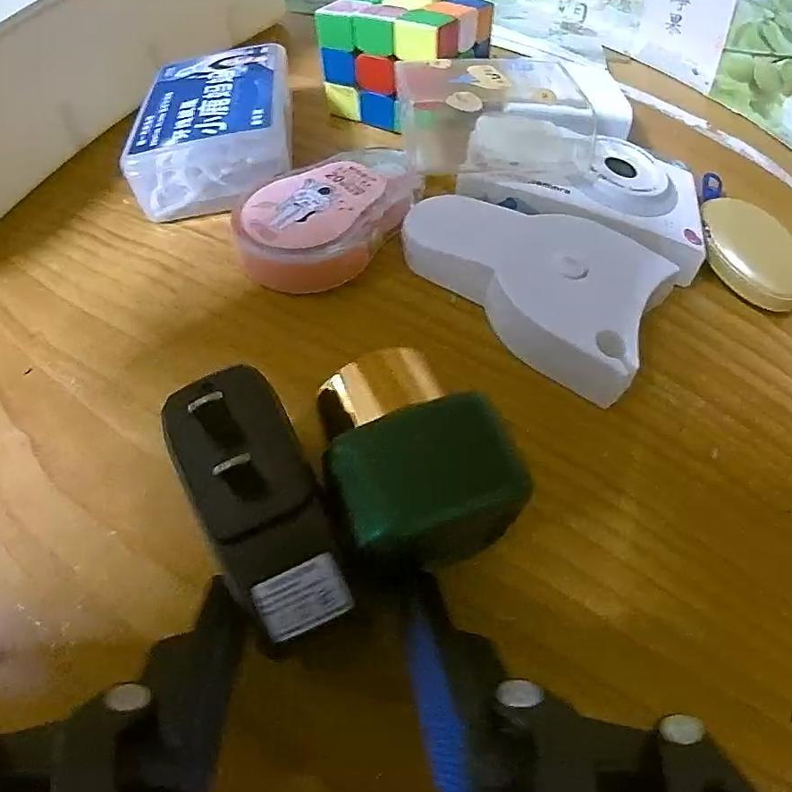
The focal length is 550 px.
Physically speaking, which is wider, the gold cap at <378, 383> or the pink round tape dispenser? pink round tape dispenser
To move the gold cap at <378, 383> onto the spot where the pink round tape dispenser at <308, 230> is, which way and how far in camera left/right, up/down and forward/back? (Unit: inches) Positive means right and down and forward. (-0.6, -2.1, 1.7)
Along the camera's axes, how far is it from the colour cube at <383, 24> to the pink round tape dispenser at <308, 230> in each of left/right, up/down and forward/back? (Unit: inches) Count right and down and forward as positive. (-1.0, 3.6, -0.1)
